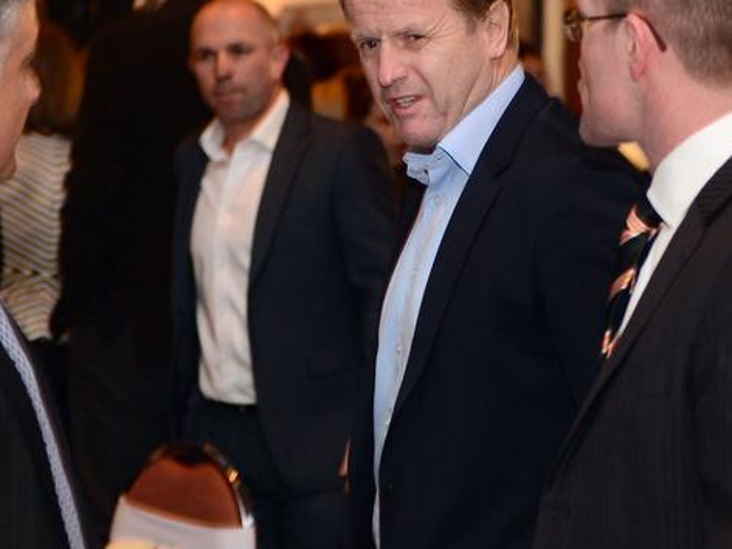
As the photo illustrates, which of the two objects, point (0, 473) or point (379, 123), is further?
point (379, 123)

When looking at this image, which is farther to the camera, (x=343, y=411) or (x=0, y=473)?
(x=343, y=411)

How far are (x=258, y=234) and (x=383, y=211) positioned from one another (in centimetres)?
30

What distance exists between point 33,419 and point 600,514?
67 centimetres

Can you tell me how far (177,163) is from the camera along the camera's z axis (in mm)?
4160

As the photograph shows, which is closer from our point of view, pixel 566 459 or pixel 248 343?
pixel 566 459

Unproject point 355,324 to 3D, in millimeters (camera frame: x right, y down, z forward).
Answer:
(-24, 120, 3846)

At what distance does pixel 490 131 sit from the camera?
7.85 feet

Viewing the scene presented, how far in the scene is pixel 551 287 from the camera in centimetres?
225

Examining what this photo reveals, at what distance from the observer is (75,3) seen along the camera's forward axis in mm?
8406

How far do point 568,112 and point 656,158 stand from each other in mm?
654

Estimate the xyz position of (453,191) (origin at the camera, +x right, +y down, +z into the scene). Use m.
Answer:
(0.13, -0.12, 2.42)

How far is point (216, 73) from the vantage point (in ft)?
13.2

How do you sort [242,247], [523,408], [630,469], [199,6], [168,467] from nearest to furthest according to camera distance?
[630,469], [523,408], [168,467], [242,247], [199,6]

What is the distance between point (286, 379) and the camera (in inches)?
149

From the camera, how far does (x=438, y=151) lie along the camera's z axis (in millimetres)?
2395

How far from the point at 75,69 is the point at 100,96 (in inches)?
12.4

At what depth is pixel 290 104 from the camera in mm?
4055

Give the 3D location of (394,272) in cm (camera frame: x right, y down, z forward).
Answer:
(4, 0, 248)

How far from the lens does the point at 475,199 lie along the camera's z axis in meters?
2.31

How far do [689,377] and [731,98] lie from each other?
31 centimetres

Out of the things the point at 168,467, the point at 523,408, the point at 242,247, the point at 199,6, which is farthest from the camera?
the point at 199,6

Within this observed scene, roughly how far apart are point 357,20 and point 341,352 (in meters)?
1.51
